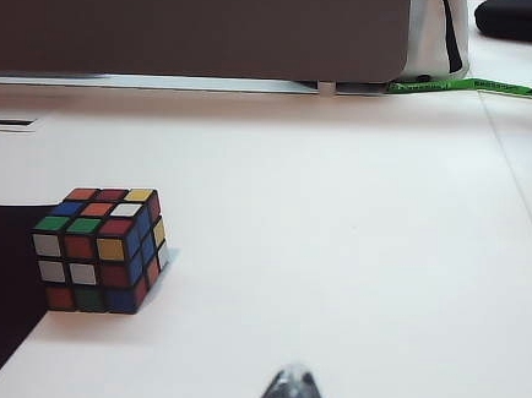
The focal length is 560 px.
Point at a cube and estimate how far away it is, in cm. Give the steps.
Pixel: (101, 250)
Edge pixels: (34, 249), (166, 251)
Size in pixels = √((166 − 34)² + (251 − 249)²) = 132 px
Physical size ≈ 8.2 cm
Depth = focal length × physical size / size in pixels = 560 × 8.2 / 132 = 34.8 cm
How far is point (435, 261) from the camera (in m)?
0.406
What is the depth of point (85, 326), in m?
0.343
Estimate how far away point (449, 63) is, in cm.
75.7
